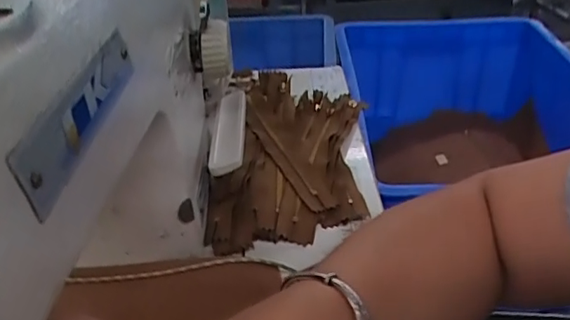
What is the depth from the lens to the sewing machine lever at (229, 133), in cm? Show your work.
Edge pixels: (235, 91), (223, 175)
Actual size parallel to the image plane ≈ 6.7 cm
Apparent size = √((235 - 223)² + (175 - 91)²) = 85 px
Focal length ≈ 540 px
Distance = focal length · actual size / apparent size = 540 · 6.7 / 85 = 42.6 cm
